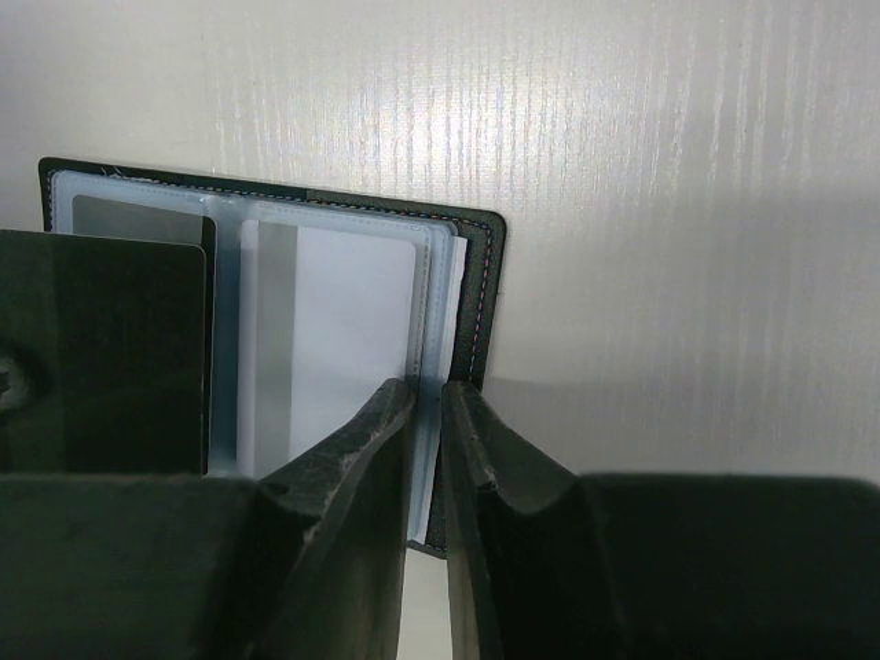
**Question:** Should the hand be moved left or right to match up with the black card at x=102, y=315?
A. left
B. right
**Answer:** A

